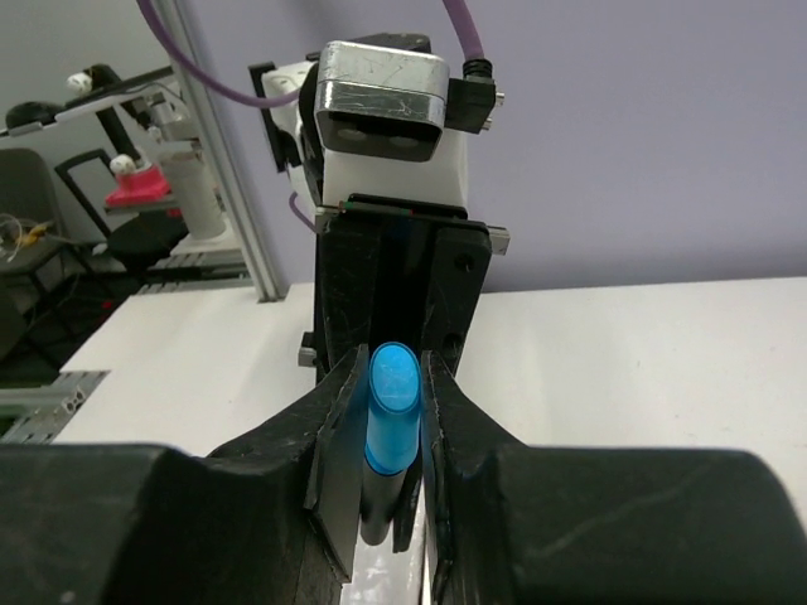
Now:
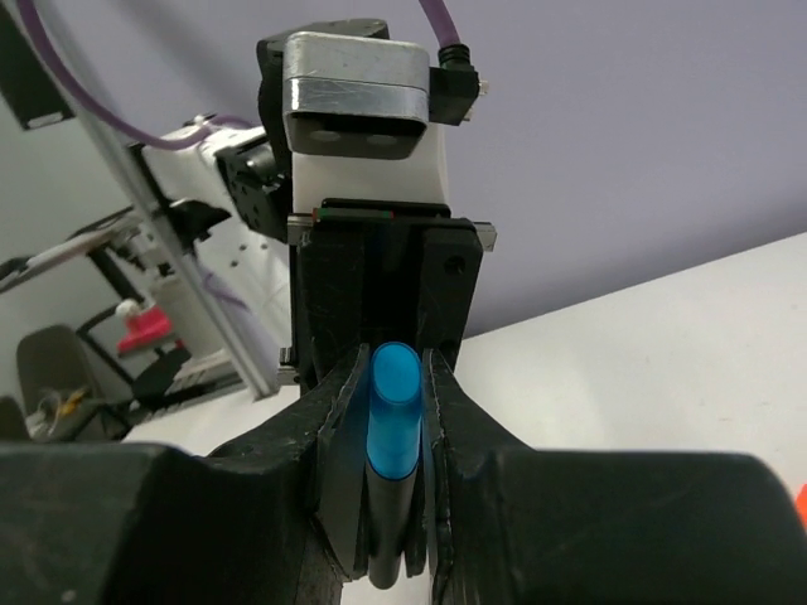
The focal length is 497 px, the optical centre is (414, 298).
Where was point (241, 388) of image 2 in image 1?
[246, 285]
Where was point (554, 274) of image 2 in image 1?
[572, 259]
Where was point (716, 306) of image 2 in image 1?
[711, 338]
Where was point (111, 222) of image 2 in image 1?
[141, 87]
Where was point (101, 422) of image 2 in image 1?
[60, 260]
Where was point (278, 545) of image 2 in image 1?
on the gripper
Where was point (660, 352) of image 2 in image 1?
[653, 366]
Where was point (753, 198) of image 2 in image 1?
[769, 240]
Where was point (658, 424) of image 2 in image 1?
[640, 433]
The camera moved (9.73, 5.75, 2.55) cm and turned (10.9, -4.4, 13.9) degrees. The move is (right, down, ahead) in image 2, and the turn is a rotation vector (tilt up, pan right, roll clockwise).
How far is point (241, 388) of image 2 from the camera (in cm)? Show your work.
Same point in image 1: (246, 285)
Lens distortion: small
Corrected for the turn = (246, 285) rotated by (-10.9, 4.4, -13.9) degrees = (298, 415)
Disparity in x = 298 - 241 = 57 px
Pixels from centre = 298 - 414 = -116 px
Depth = (focal length * move right - pixels from centre * move ahead) / disparity = (497 * 9.73 - (-116) * 2.55) / 57 = (4835.81 - (-295.8)) / 57 = 5131.61 / 57 = 90.0 cm
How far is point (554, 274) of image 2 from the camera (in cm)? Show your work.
Same point in image 1: (572, 259)
Lens distortion: small
Corrected for the turn = (572, 259) rotated by (-10.9, 4.4, -13.9) degrees = (611, 311)
Disparity in x = 611 - 554 = 57 px
Pixels from centre = 611 - 414 = 197 px
Depth = (focal length * move right - pixels from centre * move ahead) / disparity = (497 * 9.73 - 197 * 2.55) / 57 = (4835.81 - 502.35) / 57 = 4333.46 / 57 = 76.0 cm
